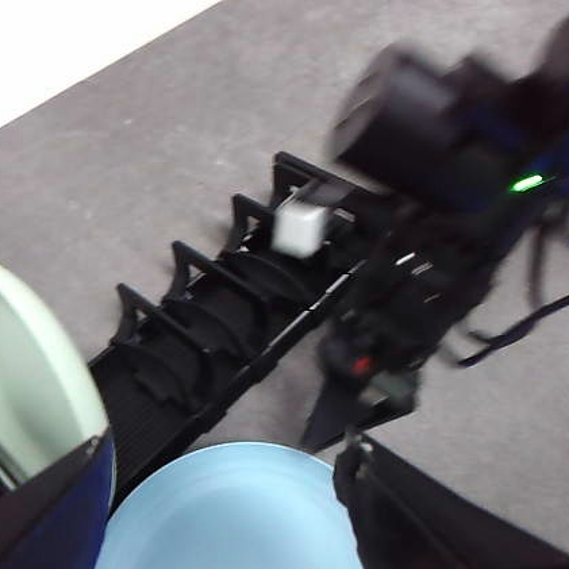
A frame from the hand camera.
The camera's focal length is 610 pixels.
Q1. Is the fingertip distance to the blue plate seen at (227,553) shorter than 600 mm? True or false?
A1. true

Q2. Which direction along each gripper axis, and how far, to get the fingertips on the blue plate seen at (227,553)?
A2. 1 mm to the left, then 222 mm down, then 234 mm forward

